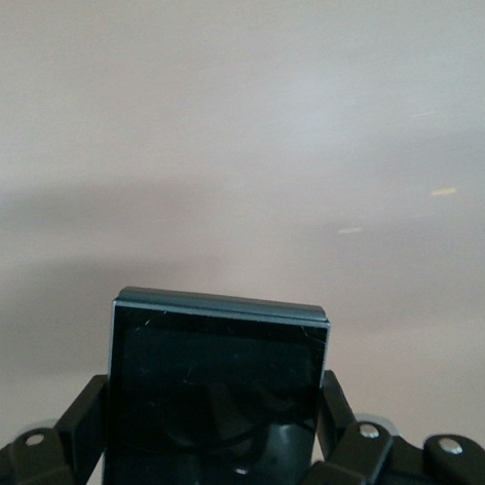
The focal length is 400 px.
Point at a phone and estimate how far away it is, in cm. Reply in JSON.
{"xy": [215, 376], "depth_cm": 13.3}
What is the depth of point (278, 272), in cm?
31.2
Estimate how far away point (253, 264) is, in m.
0.308
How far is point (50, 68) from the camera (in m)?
0.264
